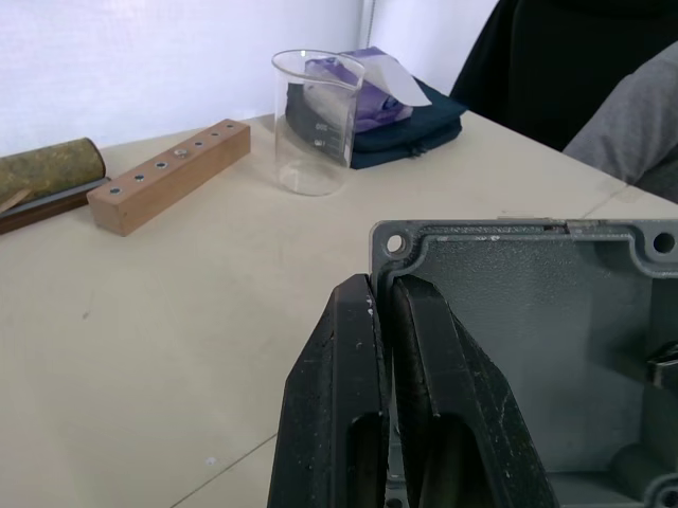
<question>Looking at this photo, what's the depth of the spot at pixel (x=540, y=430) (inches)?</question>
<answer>4.3 inches.</answer>
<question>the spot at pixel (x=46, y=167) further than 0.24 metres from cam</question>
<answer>Yes.</answer>
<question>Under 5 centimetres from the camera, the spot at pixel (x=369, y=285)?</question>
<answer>No.</answer>
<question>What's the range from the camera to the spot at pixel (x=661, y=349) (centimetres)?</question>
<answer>10.5 centimetres.</answer>
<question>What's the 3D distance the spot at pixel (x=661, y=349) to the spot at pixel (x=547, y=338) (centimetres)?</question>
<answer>2.9 centimetres.</answer>
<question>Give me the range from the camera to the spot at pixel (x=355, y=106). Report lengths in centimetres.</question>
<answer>40.5 centimetres.</answer>
